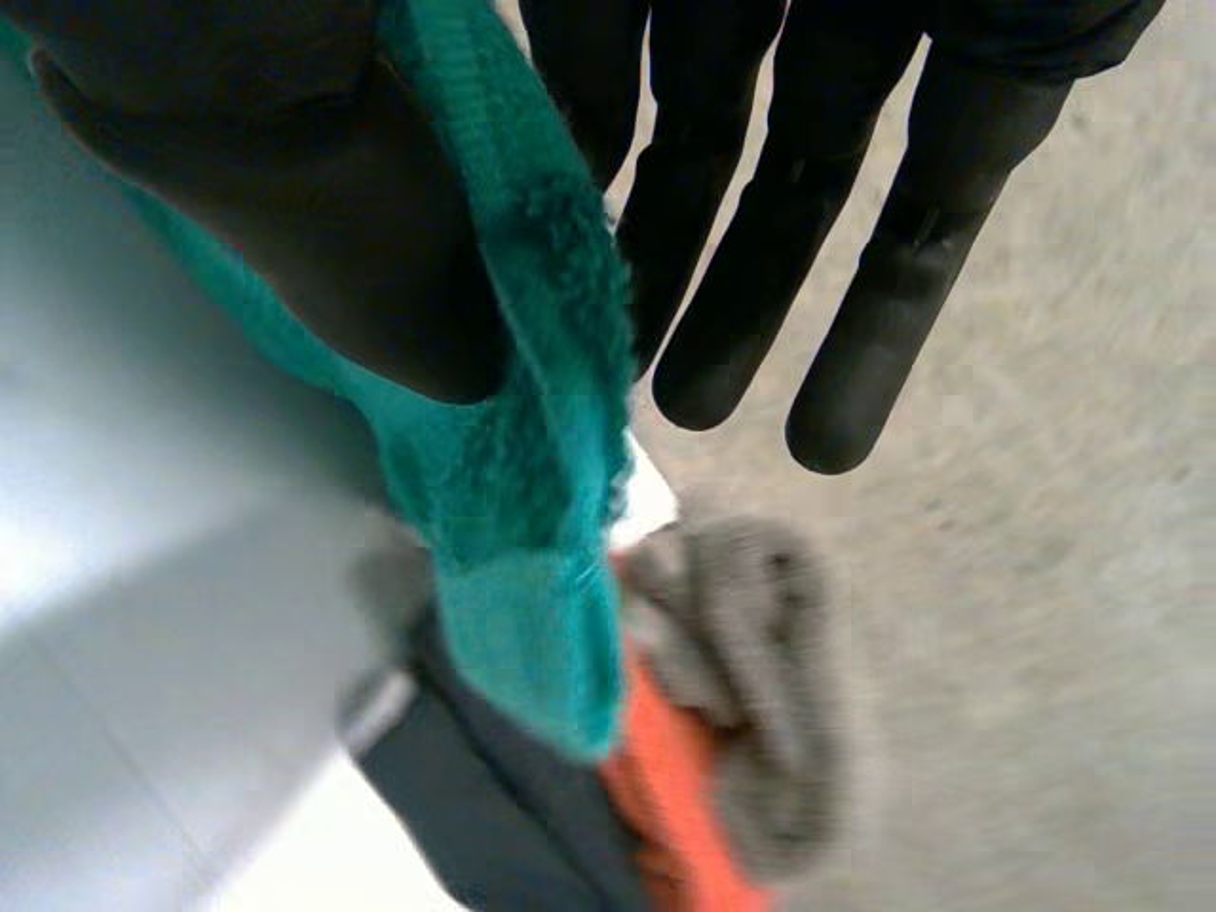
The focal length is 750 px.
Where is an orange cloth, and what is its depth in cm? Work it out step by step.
Location: (656, 779)
Endpoints: (618, 809), (708, 774)
Apparent size = √((708 − 618)² + (809 − 774)²) = 97 px
Actual size ≈ 4.3 cm
Distance = focal length × actual size ÷ apparent size = 750 × 4.3 ÷ 97 = 33.2 cm
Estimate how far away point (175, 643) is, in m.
0.28
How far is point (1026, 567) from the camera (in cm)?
66.5
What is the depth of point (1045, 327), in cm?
60.6
